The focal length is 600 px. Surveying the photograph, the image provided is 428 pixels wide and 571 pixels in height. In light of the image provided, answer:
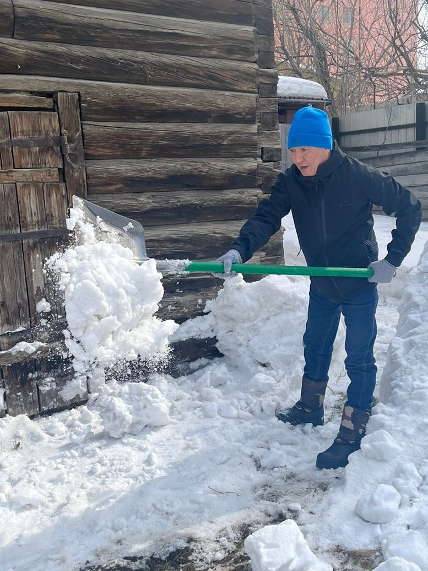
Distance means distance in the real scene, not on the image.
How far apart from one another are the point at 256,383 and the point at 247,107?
2248mm

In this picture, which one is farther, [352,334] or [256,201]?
[256,201]

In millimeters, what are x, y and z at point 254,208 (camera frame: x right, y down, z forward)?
(345, -647, 5076)

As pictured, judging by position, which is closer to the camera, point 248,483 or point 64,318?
point 248,483

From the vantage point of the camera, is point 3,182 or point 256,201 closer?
point 3,182

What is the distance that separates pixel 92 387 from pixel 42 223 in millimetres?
1179

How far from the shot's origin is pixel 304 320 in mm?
4669

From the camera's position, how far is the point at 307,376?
375cm

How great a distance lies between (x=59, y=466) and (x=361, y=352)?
181cm

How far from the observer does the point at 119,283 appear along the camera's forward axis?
10.9ft

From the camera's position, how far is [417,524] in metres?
2.52

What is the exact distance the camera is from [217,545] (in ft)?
8.75

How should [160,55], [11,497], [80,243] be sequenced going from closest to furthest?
[11,497] < [80,243] < [160,55]

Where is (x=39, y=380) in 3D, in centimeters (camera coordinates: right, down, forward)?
(-116, 64, 408)

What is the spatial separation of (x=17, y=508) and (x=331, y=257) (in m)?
2.12

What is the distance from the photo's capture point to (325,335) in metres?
3.66

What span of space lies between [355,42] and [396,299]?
13.4m

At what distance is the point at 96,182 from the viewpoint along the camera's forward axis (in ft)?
14.1

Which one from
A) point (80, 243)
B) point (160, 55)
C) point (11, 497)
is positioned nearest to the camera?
point (11, 497)

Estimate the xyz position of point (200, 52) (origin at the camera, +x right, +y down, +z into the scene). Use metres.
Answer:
(-0.10, -1.76, 4.64)

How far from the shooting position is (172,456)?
11.2 ft

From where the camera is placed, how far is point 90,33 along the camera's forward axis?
13.6 ft

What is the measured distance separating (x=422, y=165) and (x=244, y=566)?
28.4ft
